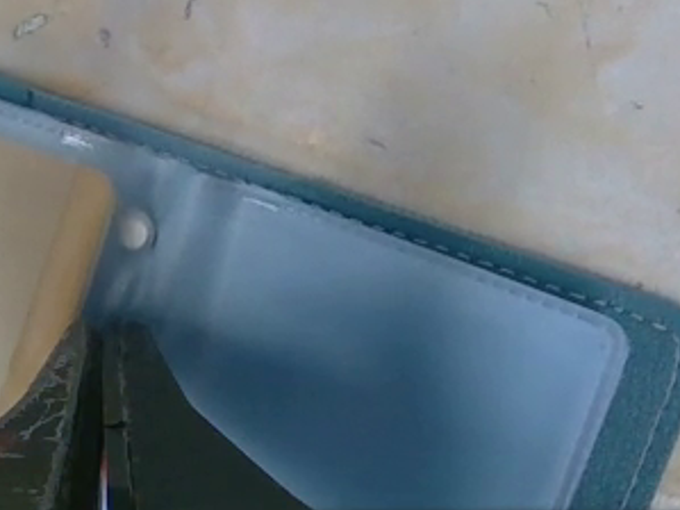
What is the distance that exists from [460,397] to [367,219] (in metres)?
0.03

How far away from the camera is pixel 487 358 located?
14.3 centimetres

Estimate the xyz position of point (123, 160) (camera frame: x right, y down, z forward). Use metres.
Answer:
(-0.033, -0.014, 0.148)

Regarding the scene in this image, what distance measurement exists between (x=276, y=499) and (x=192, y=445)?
1.3cm

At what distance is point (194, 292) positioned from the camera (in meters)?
0.15

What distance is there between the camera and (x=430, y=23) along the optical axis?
0.467 feet

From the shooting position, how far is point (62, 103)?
0.15 meters

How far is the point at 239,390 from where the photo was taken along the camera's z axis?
148mm

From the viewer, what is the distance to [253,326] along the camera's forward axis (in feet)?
0.48

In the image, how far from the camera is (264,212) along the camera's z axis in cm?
14.6

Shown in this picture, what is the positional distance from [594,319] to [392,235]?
2.9 cm

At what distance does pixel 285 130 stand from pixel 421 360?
0.04 meters

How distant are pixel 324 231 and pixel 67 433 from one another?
0.194 ft

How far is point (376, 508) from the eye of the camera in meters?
0.15

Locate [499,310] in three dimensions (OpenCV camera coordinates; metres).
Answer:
(0.021, 0.007, 0.143)

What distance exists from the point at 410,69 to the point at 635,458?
0.06 metres

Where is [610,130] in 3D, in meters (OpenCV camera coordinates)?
(0.035, -0.017, 0.141)

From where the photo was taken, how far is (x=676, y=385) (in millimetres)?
142
